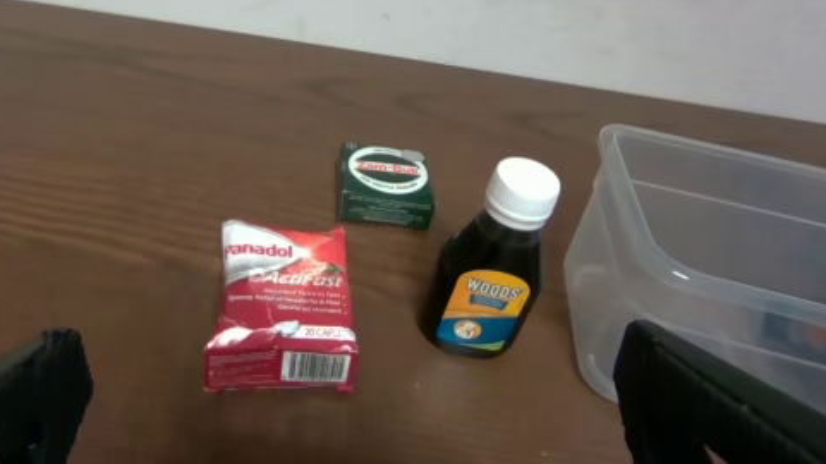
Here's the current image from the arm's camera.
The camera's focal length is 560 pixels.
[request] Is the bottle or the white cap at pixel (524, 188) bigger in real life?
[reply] bottle
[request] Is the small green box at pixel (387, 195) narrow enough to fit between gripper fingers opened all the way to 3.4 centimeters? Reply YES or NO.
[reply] NO
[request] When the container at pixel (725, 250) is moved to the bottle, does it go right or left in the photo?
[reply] left
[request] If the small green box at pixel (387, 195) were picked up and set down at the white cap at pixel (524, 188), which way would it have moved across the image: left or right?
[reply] right
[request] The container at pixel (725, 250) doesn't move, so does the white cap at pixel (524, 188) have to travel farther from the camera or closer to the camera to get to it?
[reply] farther
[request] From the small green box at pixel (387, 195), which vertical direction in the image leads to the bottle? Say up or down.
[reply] down
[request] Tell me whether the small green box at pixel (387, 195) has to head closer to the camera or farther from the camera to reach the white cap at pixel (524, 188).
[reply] closer
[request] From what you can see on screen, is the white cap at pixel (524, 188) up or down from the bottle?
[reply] up
